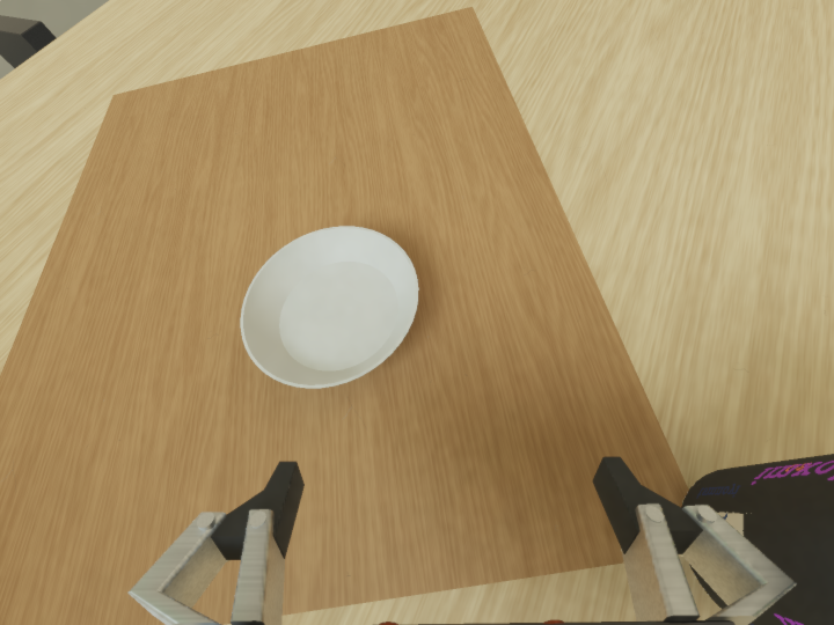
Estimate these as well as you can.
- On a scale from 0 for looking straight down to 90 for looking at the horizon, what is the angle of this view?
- Approx. 28°
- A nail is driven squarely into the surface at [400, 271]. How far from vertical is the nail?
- Approx. 52°
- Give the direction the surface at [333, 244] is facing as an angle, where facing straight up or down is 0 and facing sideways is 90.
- Approx. 52°
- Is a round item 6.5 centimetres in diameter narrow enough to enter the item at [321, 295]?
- Yes
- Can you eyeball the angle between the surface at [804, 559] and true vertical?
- Approx. 0°
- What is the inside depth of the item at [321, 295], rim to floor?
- Approx. 1.9 centimetres
